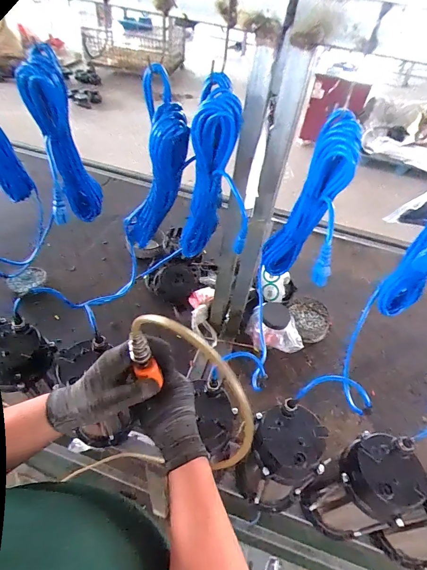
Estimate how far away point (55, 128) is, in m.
0.643
